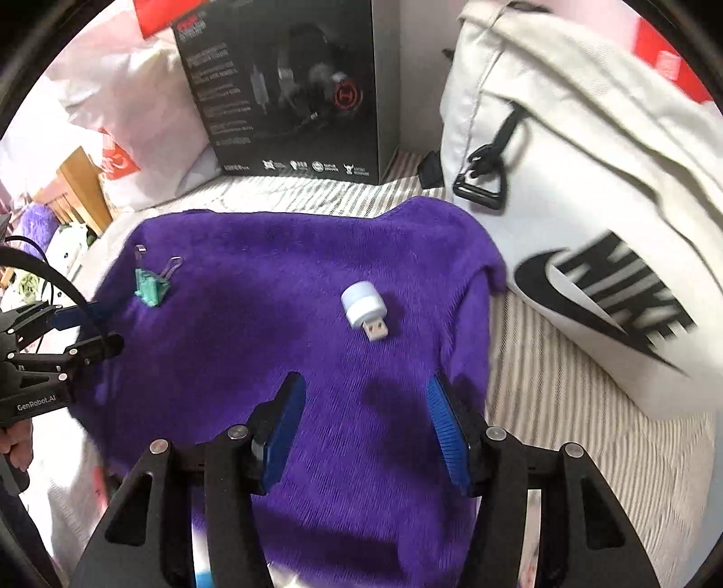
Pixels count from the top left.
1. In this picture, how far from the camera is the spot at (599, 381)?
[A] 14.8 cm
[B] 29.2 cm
[A] 14.8 cm
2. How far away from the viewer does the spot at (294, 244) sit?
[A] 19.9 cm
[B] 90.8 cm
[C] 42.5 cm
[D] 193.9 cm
[A] 19.9 cm
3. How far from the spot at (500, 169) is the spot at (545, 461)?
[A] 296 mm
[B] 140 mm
[B] 140 mm
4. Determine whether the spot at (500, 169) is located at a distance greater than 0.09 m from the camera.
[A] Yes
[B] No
[A] Yes
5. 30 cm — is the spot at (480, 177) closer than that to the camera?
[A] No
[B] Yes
[B] Yes
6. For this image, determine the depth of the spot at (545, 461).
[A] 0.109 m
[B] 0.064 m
[B] 0.064 m
